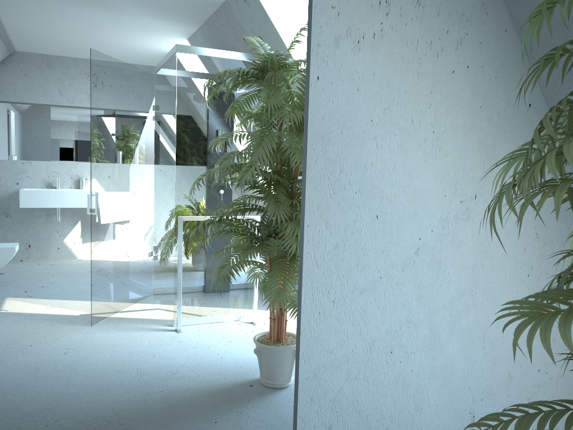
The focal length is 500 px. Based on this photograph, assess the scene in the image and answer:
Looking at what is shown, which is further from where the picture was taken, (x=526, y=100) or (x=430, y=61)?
(x=526, y=100)

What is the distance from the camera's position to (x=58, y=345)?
4.68ft

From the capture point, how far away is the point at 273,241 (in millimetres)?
1661

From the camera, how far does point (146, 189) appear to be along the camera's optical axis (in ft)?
4.86

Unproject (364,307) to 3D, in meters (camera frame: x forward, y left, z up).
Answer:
(1.81, -0.28, -0.33)

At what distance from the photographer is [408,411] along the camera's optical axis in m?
1.94

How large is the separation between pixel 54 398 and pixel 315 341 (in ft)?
2.72

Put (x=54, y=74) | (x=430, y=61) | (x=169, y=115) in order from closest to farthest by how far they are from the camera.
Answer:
(x=54, y=74)
(x=169, y=115)
(x=430, y=61)

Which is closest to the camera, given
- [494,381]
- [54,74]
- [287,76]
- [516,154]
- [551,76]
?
[516,154]

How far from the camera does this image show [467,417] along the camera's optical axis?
207 cm

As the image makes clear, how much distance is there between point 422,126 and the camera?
1.83 metres

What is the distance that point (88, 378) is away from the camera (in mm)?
1469

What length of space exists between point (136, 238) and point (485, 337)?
4.80ft

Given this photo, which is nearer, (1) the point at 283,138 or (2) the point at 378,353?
(1) the point at 283,138

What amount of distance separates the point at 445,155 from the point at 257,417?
3.84ft

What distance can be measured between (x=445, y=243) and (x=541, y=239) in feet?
1.71

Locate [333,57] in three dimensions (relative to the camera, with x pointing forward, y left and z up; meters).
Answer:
(1.66, -0.16, 0.52)

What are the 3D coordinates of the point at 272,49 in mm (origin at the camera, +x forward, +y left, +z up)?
(1595, 43, 527)

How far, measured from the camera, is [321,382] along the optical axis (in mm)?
1771

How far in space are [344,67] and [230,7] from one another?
1.39 feet

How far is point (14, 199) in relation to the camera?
1347 millimetres

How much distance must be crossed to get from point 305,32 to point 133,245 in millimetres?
873
